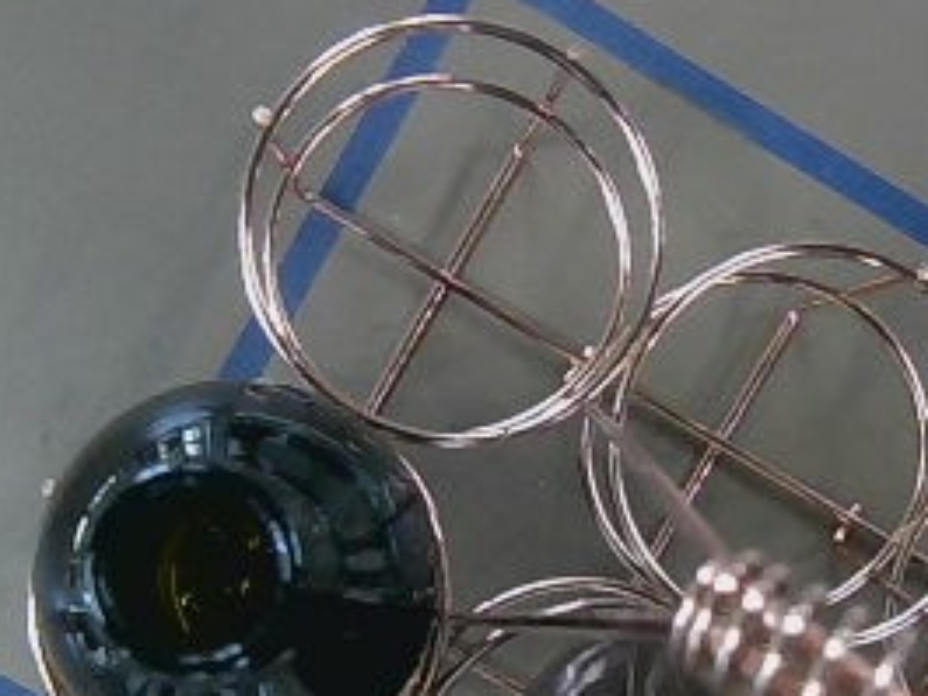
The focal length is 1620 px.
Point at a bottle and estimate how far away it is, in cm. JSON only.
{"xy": [239, 571], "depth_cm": 27.2}
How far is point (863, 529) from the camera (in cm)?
45.5
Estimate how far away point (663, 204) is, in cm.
44.3
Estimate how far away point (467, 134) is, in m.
0.437
